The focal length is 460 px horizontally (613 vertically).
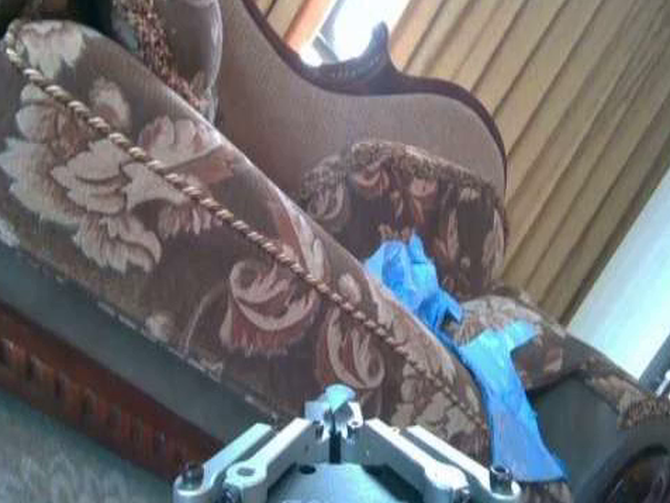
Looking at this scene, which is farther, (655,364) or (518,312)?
(655,364)

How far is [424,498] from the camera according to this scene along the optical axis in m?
0.140

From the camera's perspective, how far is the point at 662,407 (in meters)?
1.169

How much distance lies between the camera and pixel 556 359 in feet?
4.183

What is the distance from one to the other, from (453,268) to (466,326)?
241mm

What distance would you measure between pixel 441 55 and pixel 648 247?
1362 millimetres

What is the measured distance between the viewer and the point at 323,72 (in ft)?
5.251

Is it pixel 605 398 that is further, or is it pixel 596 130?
pixel 596 130

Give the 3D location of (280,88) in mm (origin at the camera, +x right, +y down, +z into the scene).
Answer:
(-179, -398, 1485)

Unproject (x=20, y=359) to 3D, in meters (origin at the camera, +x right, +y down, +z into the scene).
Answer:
(-0.430, 0.111, 0.596)

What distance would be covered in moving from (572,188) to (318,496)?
10.545 ft

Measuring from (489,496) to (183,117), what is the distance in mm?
559

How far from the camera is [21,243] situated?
503 mm

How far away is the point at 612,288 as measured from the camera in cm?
263.5

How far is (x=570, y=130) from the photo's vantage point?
9.311 feet

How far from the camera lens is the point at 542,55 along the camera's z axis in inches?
103.11

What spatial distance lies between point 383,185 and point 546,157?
1849 millimetres

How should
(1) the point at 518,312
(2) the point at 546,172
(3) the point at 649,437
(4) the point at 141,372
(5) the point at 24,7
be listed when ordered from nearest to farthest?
(5) the point at 24,7, (4) the point at 141,372, (3) the point at 649,437, (1) the point at 518,312, (2) the point at 546,172

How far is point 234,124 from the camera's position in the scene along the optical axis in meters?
1.373

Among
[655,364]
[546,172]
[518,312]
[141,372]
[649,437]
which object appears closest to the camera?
[141,372]

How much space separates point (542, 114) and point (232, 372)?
259.7 centimetres

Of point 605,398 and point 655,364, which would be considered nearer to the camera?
point 605,398

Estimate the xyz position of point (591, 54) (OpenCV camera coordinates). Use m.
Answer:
(1.477, -0.855, 2.745)
